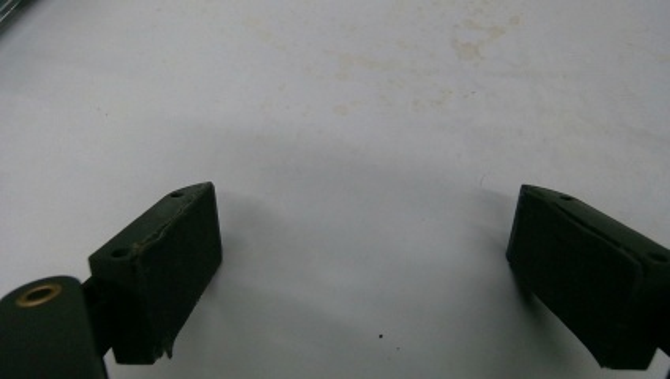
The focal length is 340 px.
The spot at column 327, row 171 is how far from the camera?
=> 4.4 in
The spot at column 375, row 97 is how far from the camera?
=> 5.0 in
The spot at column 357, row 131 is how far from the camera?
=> 4.7 in
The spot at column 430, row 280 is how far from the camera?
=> 3.8 in
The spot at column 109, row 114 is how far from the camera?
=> 4.8 in
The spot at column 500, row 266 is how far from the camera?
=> 3.9 in
